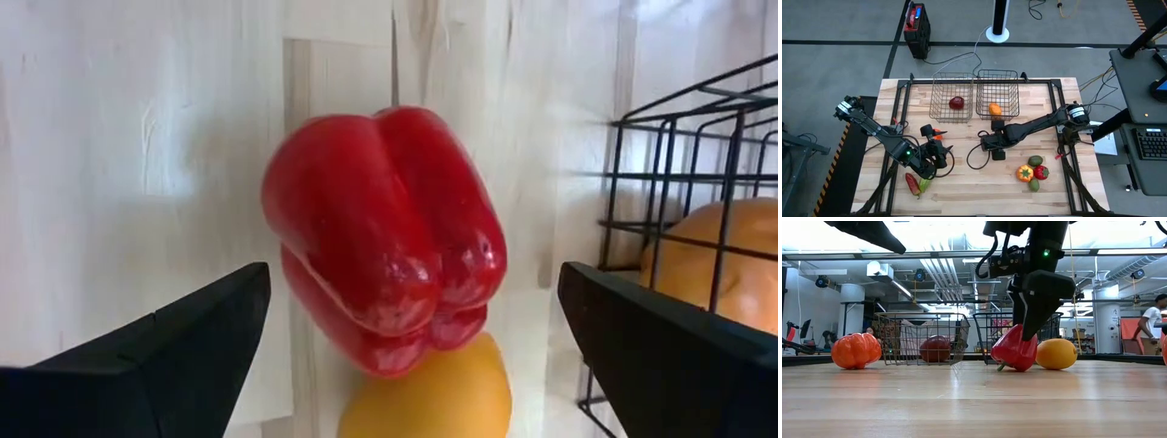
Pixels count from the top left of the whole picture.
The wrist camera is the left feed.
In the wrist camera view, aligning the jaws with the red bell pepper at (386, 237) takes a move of 1.1 cm to the left and 1.8 cm up.
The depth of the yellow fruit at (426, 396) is 13.3 cm.
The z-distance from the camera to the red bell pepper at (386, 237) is 9.3 cm.
